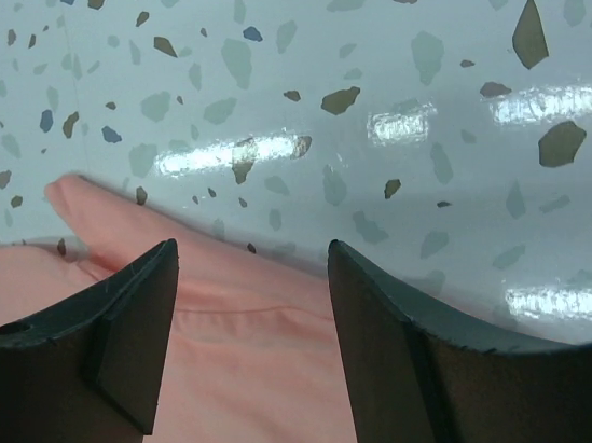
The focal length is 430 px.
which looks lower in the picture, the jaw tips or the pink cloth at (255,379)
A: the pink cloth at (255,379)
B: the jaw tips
A
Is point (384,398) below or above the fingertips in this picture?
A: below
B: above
A
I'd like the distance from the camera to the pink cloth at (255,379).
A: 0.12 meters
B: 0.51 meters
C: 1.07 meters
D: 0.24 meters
D
